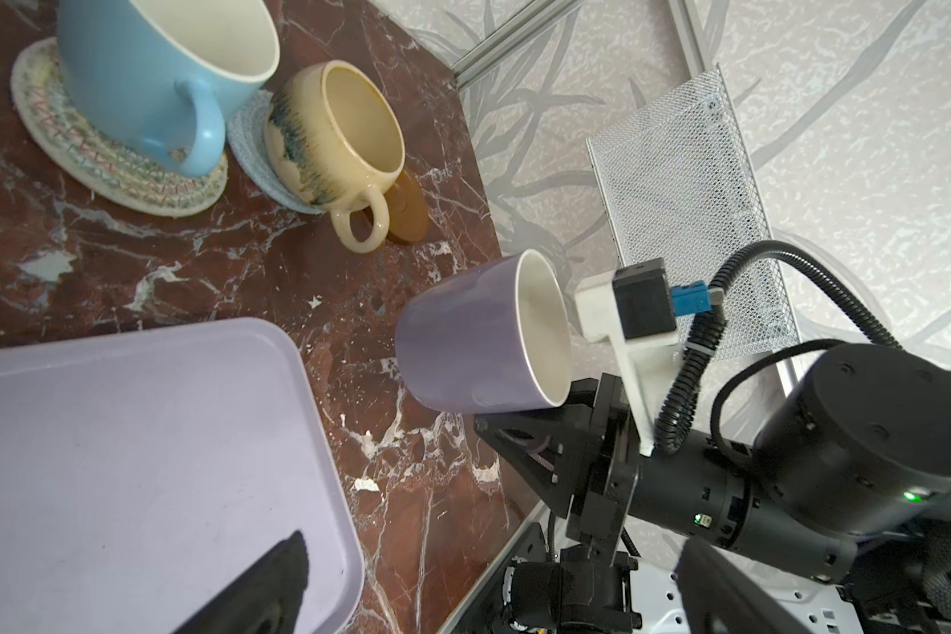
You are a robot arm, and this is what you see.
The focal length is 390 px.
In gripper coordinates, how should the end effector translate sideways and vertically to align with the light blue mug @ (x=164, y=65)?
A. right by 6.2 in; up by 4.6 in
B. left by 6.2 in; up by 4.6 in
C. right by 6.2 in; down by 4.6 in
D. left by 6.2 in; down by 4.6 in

B

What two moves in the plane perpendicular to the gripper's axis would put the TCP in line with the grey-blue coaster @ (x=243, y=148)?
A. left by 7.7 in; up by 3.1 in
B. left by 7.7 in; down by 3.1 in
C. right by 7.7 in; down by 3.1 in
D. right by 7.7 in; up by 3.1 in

A

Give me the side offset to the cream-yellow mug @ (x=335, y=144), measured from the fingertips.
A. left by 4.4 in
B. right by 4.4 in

A

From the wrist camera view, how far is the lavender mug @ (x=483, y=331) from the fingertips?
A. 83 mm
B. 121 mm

B

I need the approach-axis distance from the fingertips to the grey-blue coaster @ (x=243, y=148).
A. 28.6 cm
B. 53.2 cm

A

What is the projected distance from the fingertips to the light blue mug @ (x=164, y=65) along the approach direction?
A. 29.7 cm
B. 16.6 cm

B

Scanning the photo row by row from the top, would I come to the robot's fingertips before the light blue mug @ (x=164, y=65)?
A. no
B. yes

A

